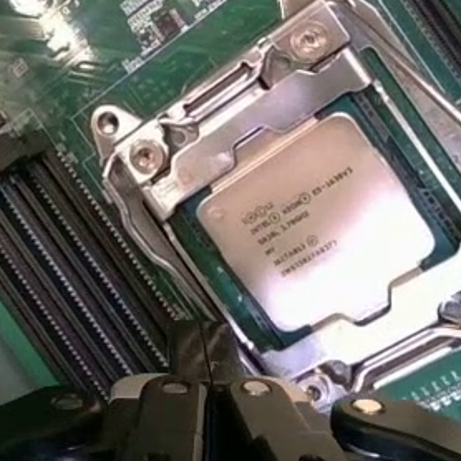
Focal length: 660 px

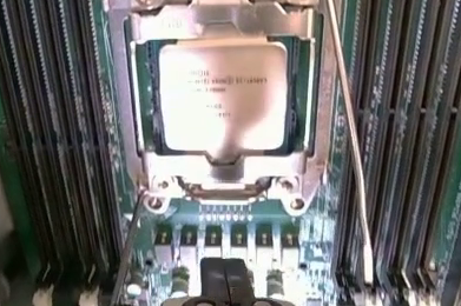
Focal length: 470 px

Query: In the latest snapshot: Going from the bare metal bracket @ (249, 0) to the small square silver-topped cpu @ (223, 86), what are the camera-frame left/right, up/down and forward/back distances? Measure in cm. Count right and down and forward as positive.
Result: [-0.7, 2.5, 1.1]
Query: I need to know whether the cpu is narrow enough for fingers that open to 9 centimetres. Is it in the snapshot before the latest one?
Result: yes
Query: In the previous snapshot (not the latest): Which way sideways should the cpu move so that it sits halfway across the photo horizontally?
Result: left
